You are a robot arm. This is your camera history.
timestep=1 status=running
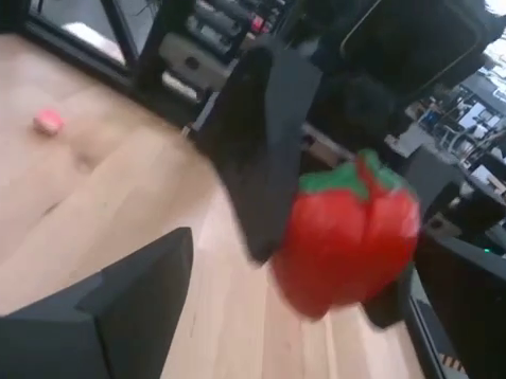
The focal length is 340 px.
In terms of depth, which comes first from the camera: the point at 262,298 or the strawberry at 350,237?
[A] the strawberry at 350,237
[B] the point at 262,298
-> A
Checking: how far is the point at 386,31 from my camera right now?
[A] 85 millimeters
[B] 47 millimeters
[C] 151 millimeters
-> C
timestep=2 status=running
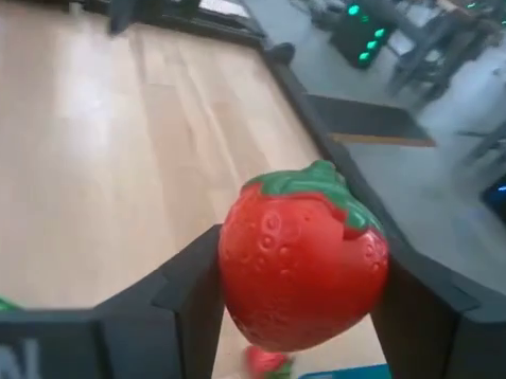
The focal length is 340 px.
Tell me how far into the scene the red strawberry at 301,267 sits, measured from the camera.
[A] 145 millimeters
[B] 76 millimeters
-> B
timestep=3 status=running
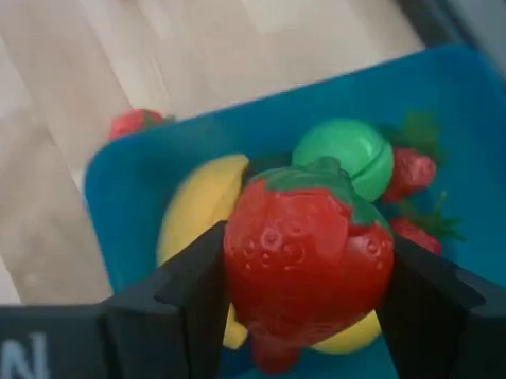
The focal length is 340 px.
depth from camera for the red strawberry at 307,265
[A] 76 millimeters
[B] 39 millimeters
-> A
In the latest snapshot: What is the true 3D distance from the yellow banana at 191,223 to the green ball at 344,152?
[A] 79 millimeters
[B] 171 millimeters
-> A
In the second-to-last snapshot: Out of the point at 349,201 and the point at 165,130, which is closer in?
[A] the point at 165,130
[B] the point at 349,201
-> B
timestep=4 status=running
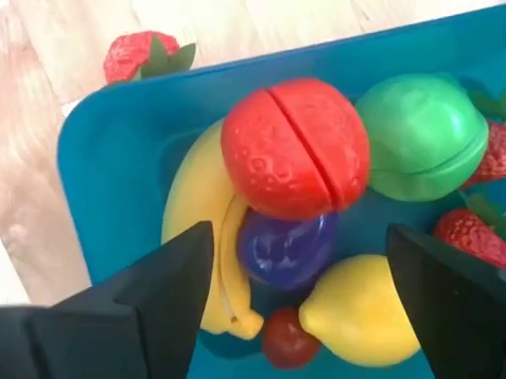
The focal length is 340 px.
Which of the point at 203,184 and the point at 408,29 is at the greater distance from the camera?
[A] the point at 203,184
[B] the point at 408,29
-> A
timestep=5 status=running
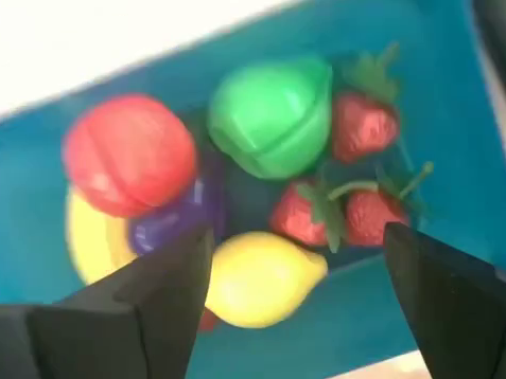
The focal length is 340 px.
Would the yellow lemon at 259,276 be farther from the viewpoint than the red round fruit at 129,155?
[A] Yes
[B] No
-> A
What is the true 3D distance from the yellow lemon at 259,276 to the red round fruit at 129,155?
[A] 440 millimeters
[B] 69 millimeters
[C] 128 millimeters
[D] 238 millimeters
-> B
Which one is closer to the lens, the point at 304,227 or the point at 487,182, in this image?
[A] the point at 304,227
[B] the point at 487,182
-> B
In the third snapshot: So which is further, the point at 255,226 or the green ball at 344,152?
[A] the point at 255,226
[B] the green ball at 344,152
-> B
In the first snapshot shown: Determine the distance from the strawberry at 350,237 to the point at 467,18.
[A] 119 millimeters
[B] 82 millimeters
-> A
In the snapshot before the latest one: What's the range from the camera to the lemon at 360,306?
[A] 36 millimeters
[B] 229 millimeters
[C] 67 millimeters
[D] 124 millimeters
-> D
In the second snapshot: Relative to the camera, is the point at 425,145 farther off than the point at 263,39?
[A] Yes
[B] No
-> A
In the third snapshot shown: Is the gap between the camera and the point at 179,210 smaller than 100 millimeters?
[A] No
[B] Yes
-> A
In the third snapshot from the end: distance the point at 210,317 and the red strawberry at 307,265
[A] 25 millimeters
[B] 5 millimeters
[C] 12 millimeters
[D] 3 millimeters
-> A
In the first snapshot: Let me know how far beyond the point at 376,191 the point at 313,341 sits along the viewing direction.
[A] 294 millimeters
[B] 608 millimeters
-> A
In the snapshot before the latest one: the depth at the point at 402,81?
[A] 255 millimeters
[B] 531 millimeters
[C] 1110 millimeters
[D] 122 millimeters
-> D
